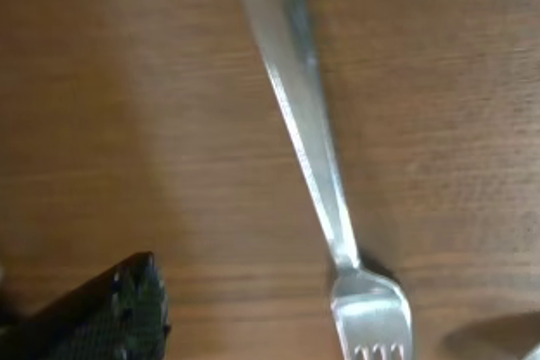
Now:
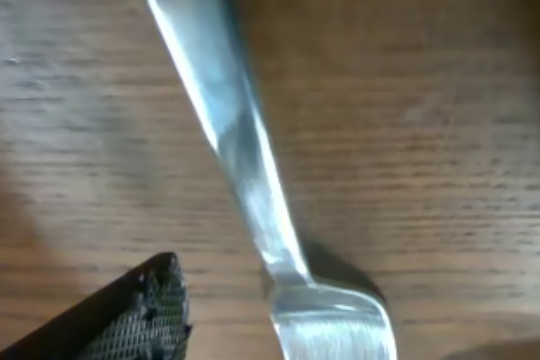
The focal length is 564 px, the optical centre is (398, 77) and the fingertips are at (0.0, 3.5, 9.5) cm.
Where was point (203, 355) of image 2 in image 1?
[281, 346]
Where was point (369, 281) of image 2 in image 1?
[394, 276]
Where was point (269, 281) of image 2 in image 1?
[334, 271]
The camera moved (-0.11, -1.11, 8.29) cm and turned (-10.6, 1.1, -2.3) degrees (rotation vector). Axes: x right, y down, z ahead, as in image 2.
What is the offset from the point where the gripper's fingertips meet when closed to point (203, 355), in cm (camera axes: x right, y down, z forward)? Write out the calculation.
In image 1: (281, 346)
Lens distortion: small
Corrected for the turn = (281, 346) rotated by (10.6, -1.1, 2.3) degrees = (270, 223)
Parallax in y = 223 - 355 = -132 px
Pixels from centre = 223 - 77 = 146 px
Depth = (focal length * move down - pixels from centre * move ahead) / parallax = (564 * (-1.11) - 146 * 8.29) / (-132) = (-626.04 - 1210.34) / (-132) = -1836.38 / (-132) = 13.9 cm
Right of the camera = (x - centre x) * depth / focal length = (203 - 398) * 13.9 / 564 = -4.8 cm
Down from the camera = (y - centre y) * depth / focal length = (355 - 77) * 13.9 / 564 = 6.9 cm
Offset = (right, down, depth) - fingertips = (-4.8, 6.9, 13.9) - (0.0, 3.5, 9.5) = (-4.8, 3.4, 4.4) cm
Between the fingers? no
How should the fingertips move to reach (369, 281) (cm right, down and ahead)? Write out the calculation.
In image 1: (394, 276)
Lens distortion: small
Corrected for the turn = (394, 276) rotated by (10.6, -1.1, 2.3) degrees = (378, 164)
Parallax in y = 164 - 281 = -117 px
Pixels from centre = 164 - 77 = 87 px
Depth = (focal length * move down - pixels from centre * move ahead) / parallax = (564 * (-1.11) - 87 * 8.29) / (-117) = (-626.04 - 721.23) / (-117) = -1347.27 / (-117) = 11.5 cm
Right of the camera = (x - centre x) * depth / focal length = (369 - 398) * 11.5 / 564 = -0.6 cm
Down from the camera = (y - centre y) * depth / focal length = (281 - 77) * 11.5 / 564 = 4.2 cm
Offset = (right, down, depth) - fingertips = (-0.6, 4.2, 11.5) - (0.0, 3.5, 9.5) = (-0.6, 0.7, 2.0) cm
Between the fingers? no
